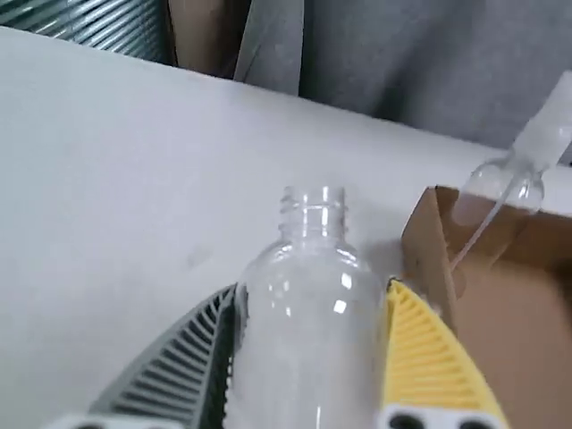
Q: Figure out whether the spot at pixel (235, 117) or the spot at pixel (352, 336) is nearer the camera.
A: the spot at pixel (352, 336)
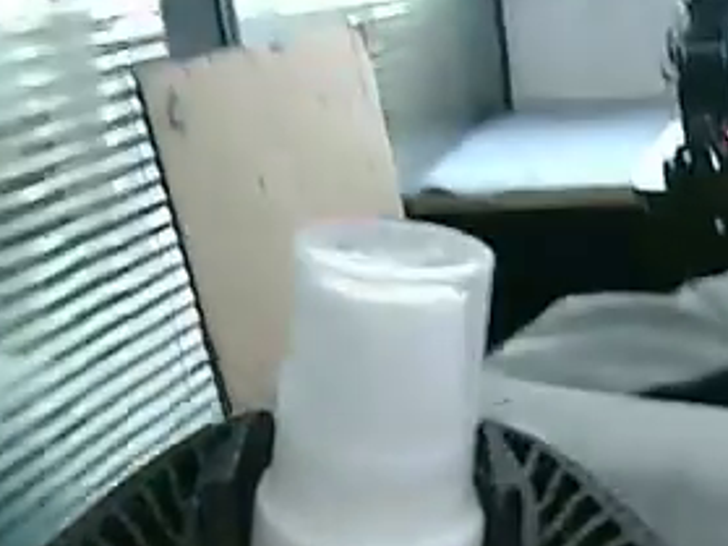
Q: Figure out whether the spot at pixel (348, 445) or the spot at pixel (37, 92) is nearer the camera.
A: the spot at pixel (348, 445)
